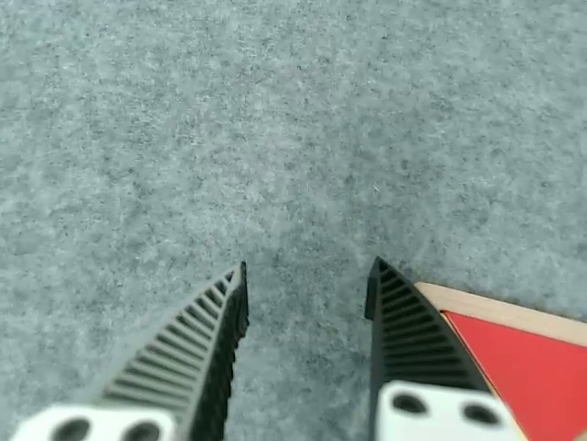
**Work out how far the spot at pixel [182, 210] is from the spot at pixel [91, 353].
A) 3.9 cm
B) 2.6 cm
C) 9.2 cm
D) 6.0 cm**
D

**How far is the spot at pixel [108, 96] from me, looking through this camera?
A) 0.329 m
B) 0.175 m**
B

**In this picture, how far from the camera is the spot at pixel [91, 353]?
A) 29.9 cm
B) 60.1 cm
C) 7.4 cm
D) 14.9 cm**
D

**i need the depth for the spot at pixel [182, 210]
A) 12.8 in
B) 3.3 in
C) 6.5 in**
C

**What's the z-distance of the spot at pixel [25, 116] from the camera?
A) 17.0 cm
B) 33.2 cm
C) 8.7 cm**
A

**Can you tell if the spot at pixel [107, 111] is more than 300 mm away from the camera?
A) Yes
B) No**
B

